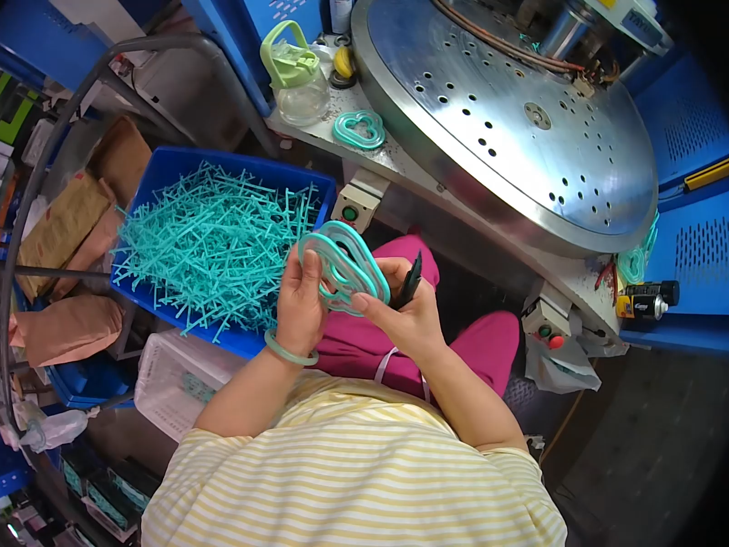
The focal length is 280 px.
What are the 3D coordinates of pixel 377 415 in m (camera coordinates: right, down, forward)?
(0.019, 0.164, 0.297)

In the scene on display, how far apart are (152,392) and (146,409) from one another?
0.279 feet

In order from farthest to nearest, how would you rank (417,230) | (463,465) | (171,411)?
(171,411)
(417,230)
(463,465)

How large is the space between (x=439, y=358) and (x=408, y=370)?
0.13 meters

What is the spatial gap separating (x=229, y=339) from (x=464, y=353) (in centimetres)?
65.6

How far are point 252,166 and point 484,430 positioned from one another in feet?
3.06

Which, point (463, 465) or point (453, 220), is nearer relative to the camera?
point (463, 465)

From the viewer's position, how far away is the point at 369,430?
0.878ft

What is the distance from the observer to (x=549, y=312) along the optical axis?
57.1 cm

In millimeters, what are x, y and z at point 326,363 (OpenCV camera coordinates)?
(-61, 148, 438)

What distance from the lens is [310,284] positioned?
0.31m

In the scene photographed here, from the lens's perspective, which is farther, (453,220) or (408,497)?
(453,220)

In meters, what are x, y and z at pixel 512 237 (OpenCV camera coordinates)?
(0.325, -0.079, 0.549)

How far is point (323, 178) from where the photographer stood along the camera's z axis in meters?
0.71

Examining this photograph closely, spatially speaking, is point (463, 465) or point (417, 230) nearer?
point (463, 465)

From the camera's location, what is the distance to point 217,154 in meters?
0.80

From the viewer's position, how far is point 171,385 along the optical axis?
0.92m

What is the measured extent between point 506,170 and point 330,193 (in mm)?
450

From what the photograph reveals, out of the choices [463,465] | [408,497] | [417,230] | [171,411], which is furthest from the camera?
[171,411]

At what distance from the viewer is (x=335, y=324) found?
1.762 ft

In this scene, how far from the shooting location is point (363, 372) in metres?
0.41

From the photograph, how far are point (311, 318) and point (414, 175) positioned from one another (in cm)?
38.9

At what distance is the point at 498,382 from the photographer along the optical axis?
510 millimetres
